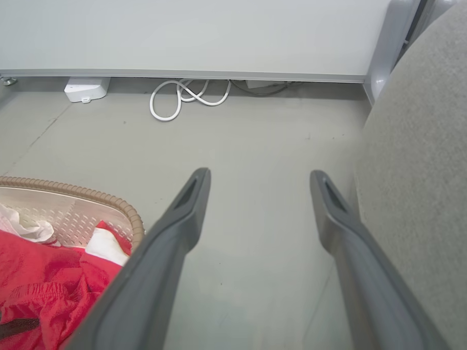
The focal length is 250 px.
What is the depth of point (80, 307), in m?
0.243
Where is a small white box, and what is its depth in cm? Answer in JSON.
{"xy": [86, 89], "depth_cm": 62.9}
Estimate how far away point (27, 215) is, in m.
0.323
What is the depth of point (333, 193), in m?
0.092
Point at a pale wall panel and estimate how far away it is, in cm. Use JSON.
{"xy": [192, 22], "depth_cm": 49.7}
